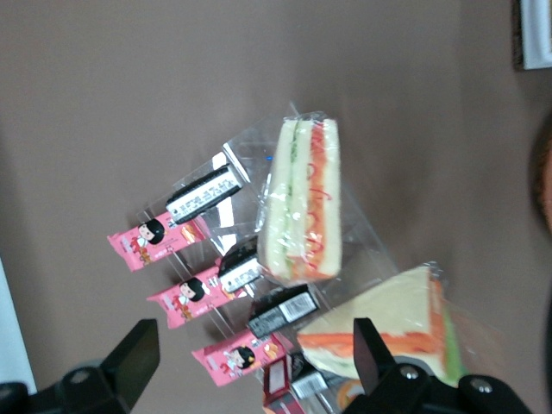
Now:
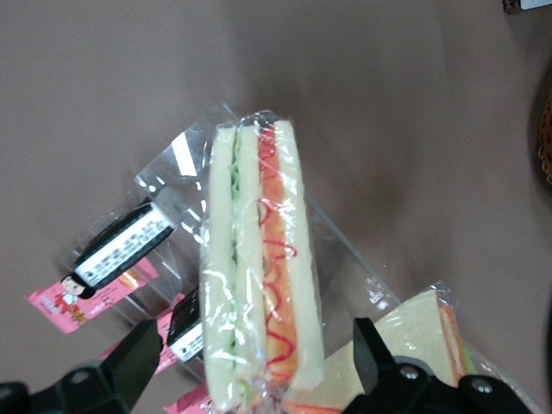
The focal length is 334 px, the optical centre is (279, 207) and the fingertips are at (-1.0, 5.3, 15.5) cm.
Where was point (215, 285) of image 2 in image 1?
[278, 205]
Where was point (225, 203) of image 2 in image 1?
[288, 161]
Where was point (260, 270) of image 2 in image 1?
[307, 201]
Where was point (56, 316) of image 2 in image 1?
[129, 254]
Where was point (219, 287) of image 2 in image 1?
[281, 206]
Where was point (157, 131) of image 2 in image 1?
[226, 127]
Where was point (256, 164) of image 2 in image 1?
[309, 143]
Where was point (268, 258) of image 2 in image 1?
[312, 198]
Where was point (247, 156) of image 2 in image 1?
[304, 138]
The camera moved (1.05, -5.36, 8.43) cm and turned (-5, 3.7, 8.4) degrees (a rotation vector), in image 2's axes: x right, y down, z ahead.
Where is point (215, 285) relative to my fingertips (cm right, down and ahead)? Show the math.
Match in image 1: (278, 205)
Lens distortion: small
With the camera's turn undone = (278, 205) rotated by (5, -3.7, -8.4) degrees = (254, 178)
Shift in y = 178 - 285 = -107 px
Pixels from centre = 178 - 207 = -29 px
Depth = (focal length × move down - pixels from centre × move ahead) / shift = (334 × (-5.36) - (-29) × 8.43) / (-107) = (-1790.24 - (-244.47)) / (-107) = -1545.77 / (-107) = 14.4 cm
Right of the camera = (x - centre x) × depth / focal length = (215 - 279) × 14.4 / 334 = -2.8 cm
Down from the camera = (y - centre y) × depth / focal length = (285 - 207) × 14.4 / 334 = 3.4 cm
Offset = (right, down, depth) - fingertips = (-2.8, 3.4, 14.4) - (-1.0, 5.3, 15.5) = (-1.8, -1.9, -1.1) cm
Would closing now pinch that exact spot? no
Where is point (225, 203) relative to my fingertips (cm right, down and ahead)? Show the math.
Match in image 1: (288, 161)
Lens distortion: small
With the camera's turn undone = (288, 161) rotated by (5, -3.7, -8.4) degrees = (257, 132)
Shift in y = 132 - 203 = -71 px
Pixels from centre = 132 - 207 = -75 px
Depth = (focal length × move down - pixels from centre × move ahead) / shift = (334 × (-5.36) - (-75) × 8.43) / (-71) = (-1790.24 - (-632.25)) / (-71) = -1157.99 / (-71) = 16.3 cm
Right of the camera = (x - centre x) × depth / focal length = (225 - 279) × 16.3 / 334 = -2.6 cm
Down from the camera = (y - centre y) × depth / focal length = (203 - 207) × 16.3 / 334 = -0.2 cm
Offset = (right, down, depth) - fingertips = (-2.6, -0.2, 16.3) - (-1.0, 5.3, 15.5) = (-1.6, -5.5, 0.8) cm
Would closing now pinch that exact spot? no
